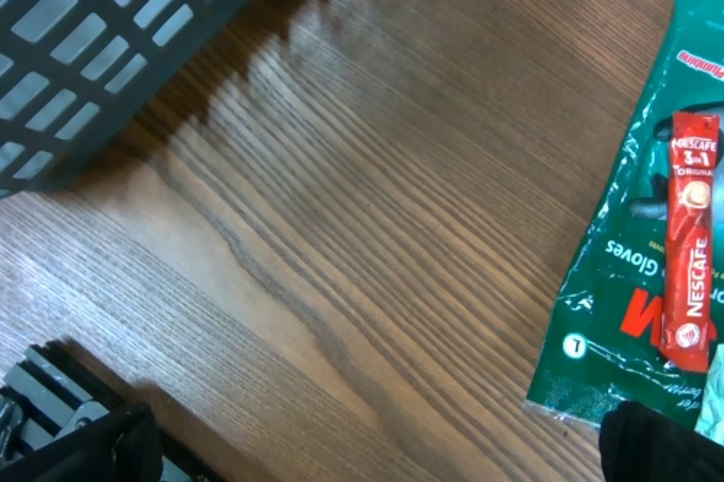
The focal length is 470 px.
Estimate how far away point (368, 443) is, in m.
0.29
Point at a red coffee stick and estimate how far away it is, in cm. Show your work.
Pixel: (694, 146)
Endpoints: (684, 369), (695, 114)
Apparent size = √((695 − 684)² + (369 − 114)²) = 255 px
True size ≈ 15.4 cm
Depth = focal length × true size ÷ apparent size = 470 × 15.4 ÷ 255 = 28.4 cm
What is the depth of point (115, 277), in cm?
29.8
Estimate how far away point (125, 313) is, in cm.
29.7
